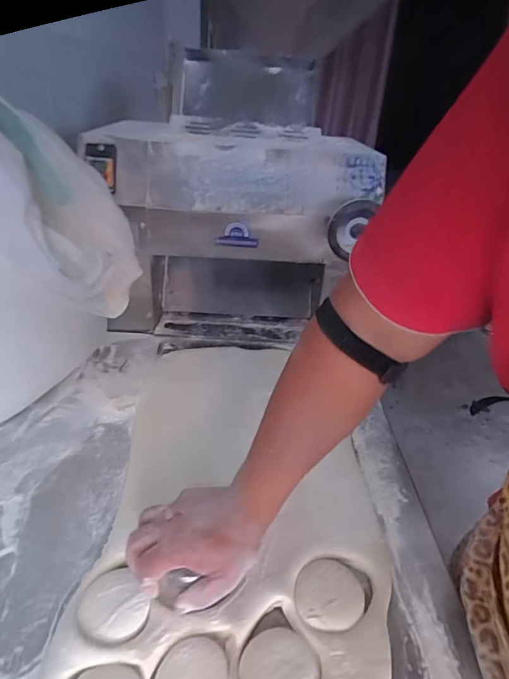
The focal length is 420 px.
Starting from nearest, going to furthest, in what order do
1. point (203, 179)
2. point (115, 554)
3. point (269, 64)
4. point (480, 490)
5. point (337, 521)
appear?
point (115, 554)
point (337, 521)
point (203, 179)
point (269, 64)
point (480, 490)

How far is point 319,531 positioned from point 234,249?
538mm

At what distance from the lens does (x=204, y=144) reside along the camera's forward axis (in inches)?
32.61

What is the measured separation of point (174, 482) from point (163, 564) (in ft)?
0.580

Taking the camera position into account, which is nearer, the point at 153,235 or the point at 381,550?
the point at 381,550

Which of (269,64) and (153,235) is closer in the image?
(153,235)

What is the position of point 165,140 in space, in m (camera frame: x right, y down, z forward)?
(-0.166, -0.373, 0.784)

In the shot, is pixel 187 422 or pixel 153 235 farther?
pixel 153 235

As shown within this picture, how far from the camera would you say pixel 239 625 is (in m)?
0.428

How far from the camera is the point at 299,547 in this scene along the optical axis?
1.640 feet

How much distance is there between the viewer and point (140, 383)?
75.0 centimetres

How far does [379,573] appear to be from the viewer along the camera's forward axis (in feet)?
1.598

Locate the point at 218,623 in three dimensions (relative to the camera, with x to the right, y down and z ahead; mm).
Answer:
(-37, 291, 430)

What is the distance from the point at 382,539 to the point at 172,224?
648mm

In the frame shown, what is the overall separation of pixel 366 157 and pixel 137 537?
81.3cm

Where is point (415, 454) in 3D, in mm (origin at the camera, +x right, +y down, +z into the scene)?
(669, 477, 1741)

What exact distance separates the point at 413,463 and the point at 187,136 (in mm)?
1475

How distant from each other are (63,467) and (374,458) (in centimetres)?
47.0

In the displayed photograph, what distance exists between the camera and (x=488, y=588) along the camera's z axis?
435mm

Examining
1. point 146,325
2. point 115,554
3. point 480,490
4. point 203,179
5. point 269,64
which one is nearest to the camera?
point 115,554

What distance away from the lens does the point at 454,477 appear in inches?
64.80

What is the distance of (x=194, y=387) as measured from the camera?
0.738 m

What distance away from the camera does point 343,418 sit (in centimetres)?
39.8
